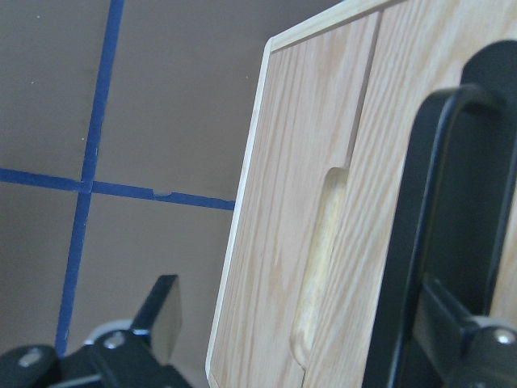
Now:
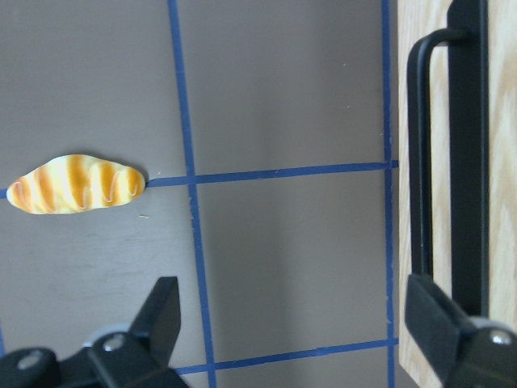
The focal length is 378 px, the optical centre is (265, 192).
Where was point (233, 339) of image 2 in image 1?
out of view
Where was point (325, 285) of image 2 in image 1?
out of view
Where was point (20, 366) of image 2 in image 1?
on the gripper
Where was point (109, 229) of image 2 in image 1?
out of view
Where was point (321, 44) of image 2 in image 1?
out of view
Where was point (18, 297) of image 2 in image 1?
out of view
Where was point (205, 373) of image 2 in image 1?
out of view
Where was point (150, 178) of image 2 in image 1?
out of view
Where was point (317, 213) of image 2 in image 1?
out of view
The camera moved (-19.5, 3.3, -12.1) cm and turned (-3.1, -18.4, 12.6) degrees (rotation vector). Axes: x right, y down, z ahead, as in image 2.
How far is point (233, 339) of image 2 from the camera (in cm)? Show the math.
In image 1: out of view, so can't triangulate
Depth ~ 47.5 cm
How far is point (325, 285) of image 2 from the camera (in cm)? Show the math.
In image 1: out of view, so can't triangulate
Depth ~ 48.0 cm
